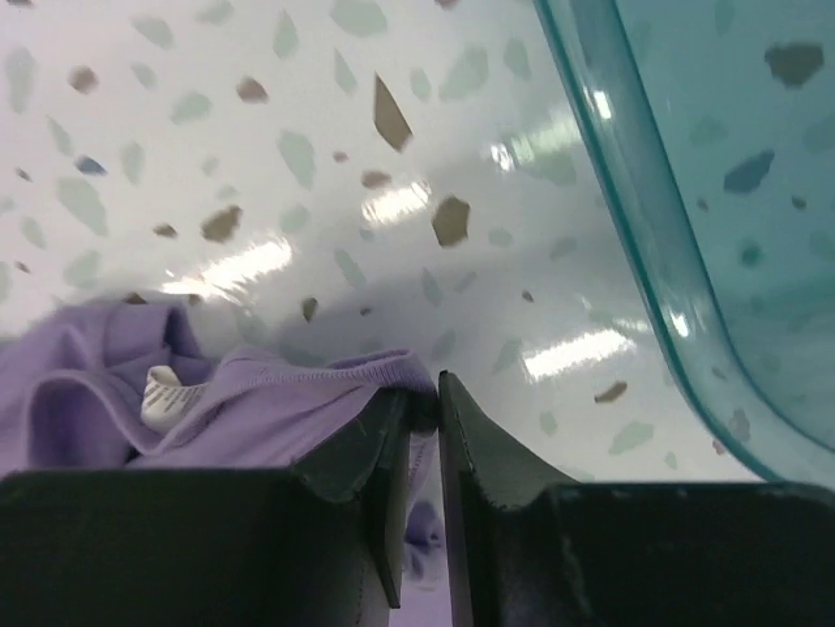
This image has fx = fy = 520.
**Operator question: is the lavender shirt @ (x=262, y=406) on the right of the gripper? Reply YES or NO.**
NO

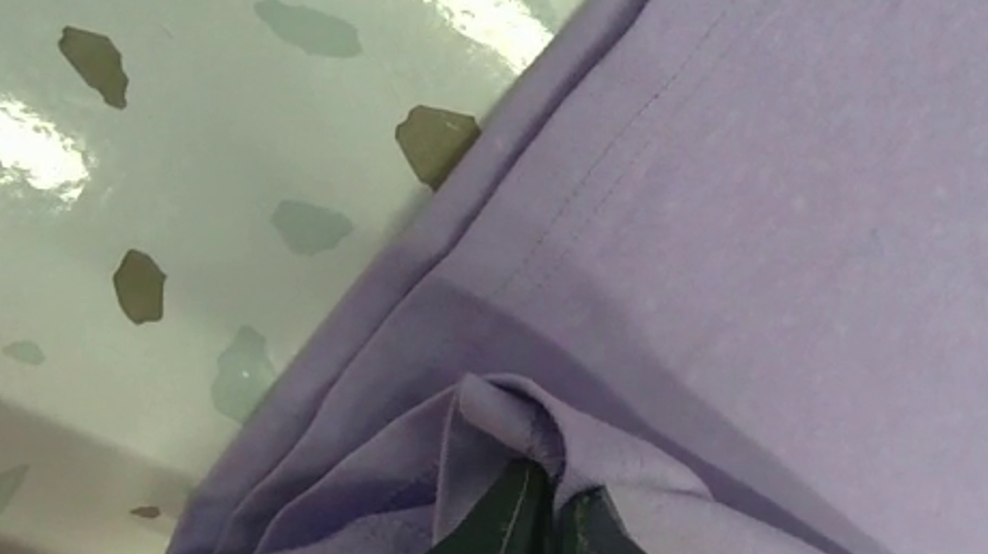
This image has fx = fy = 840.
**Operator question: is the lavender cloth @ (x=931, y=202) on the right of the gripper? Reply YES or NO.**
YES

